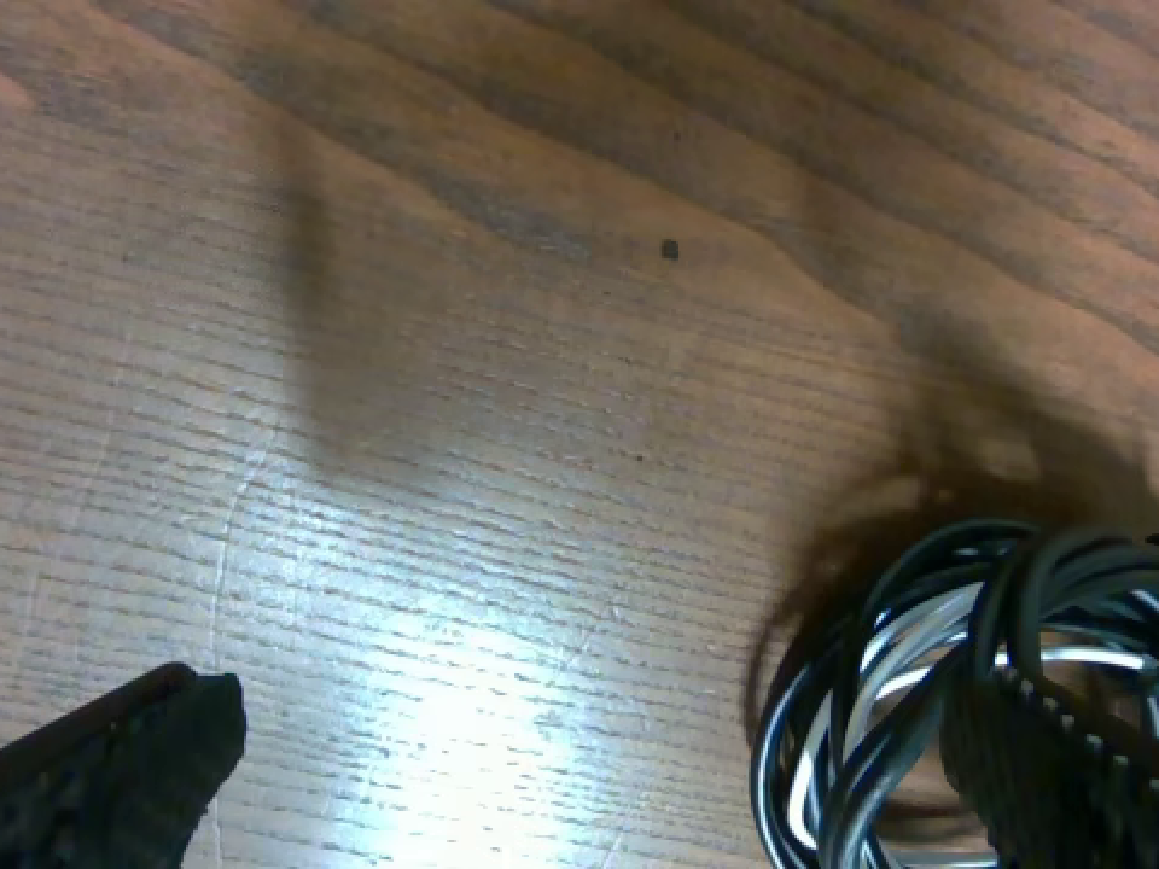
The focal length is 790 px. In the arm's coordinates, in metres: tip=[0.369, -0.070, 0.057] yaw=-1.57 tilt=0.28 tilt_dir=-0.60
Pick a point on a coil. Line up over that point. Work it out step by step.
Coil: pixel (1024, 619)
Where the gripper would land: (540, 527)
Error right in the picture ≈ 0.079 m
Error up in the picture ≈ -0.006 m
Picture right, in the arm's axes = (cos(yaw), sin(yaw)) = (cos(-1.57), sin(-1.57)) = (0.001, -1.000)
Picture up, in the arm's axes = (-sin(yaw), cos(yaw)) = (1.000, 0.001)
Move = error right × picture right + error up × picture up = 0.079 × (0.001, -1.000) + (-0.006) × (1.000, 0.001) = (-0.006, -0.079) m
New position = tip + move = (0.369, -0.070) + (-0.006, -0.079) = (0.363, -0.149) m
Distance to move = √((-0.006)² + (-0.079)²) = 0.079 m
Lined up already (within 0.02 m)? 0.079 ≥ 0.02, so no
